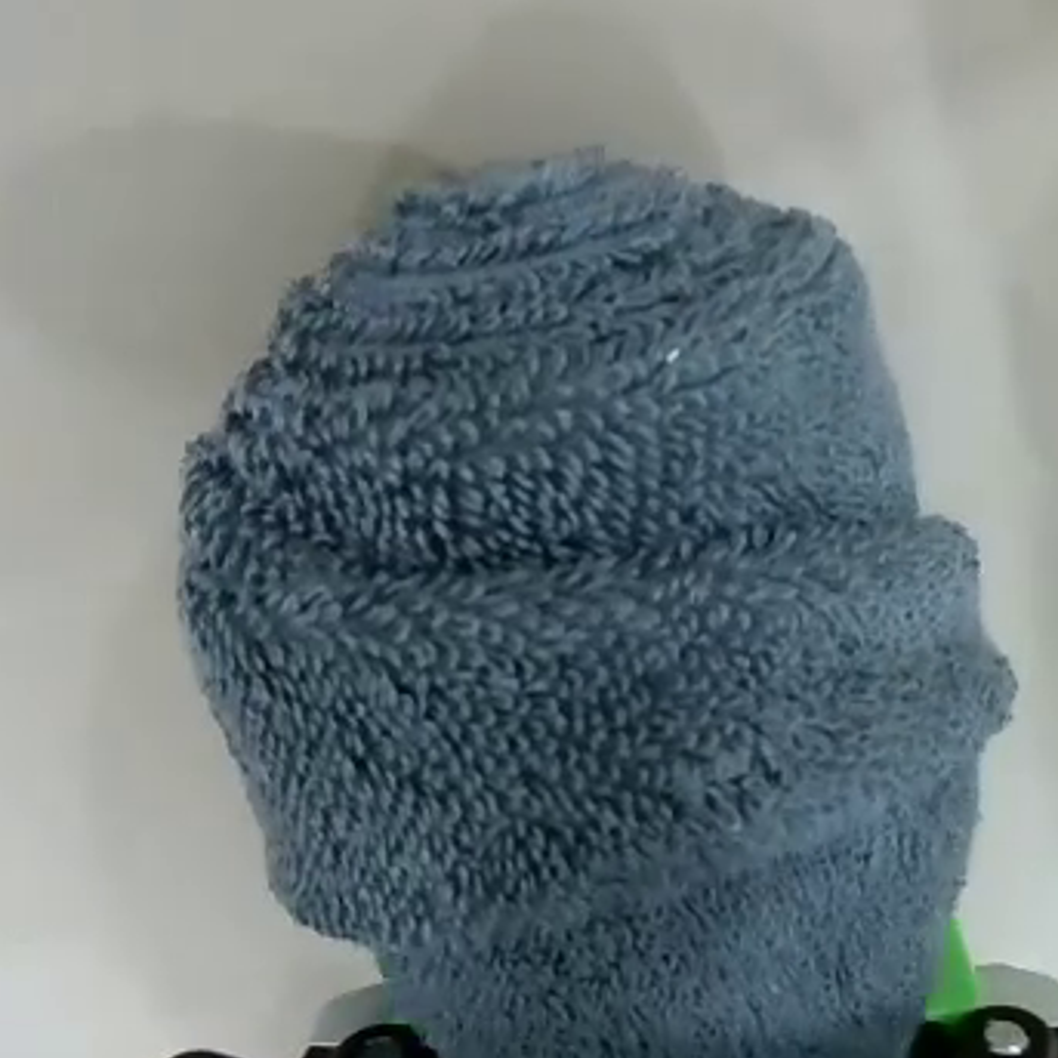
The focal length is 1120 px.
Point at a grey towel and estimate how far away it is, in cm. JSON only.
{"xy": [584, 643], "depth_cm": 8.2}
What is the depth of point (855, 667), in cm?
8.9
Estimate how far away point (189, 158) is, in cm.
11.0
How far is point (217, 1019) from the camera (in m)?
0.163
